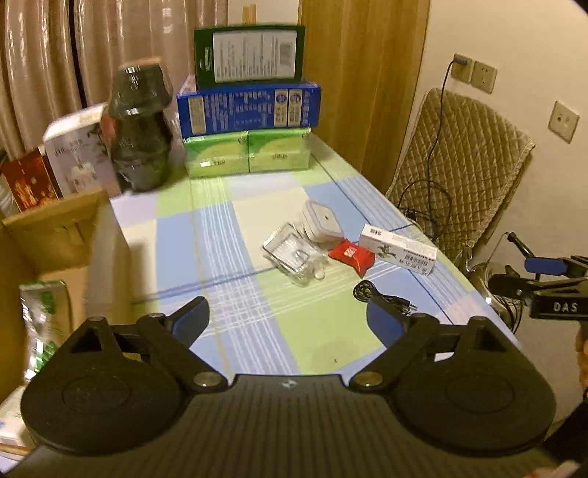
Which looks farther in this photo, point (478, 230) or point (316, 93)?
point (478, 230)

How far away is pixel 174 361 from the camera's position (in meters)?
0.067

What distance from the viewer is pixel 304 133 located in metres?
0.539

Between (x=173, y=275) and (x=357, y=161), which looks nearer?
(x=173, y=275)

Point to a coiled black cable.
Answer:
(381, 297)

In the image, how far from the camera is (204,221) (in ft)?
1.525

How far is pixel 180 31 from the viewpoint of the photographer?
3.263ft

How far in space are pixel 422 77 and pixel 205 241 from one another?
934 millimetres

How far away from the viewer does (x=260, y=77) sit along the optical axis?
17.81 inches

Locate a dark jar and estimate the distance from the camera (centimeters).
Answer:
(142, 128), 43.3 centimeters

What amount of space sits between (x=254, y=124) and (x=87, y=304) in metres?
0.440

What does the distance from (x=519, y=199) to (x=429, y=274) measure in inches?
21.56

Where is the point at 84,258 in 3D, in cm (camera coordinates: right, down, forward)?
(-33.6, 4.0, 35.8)

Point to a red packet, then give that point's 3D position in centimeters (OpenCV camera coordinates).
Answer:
[351,255], at (9.2, 3.2, 39.4)

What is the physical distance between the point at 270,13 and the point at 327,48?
256 mm

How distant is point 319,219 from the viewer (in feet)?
1.314

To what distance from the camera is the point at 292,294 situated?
366mm

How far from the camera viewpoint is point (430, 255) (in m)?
0.374

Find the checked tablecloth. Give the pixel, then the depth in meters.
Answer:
(235, 234), 0.445 meters

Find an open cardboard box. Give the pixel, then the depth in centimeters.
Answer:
(55,228), 30.2 centimeters

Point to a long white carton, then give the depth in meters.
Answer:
(398,250), 0.393 meters

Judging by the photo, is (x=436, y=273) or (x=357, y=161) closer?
(x=436, y=273)

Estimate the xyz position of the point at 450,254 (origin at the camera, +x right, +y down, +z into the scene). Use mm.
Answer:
(550, 71, 820)
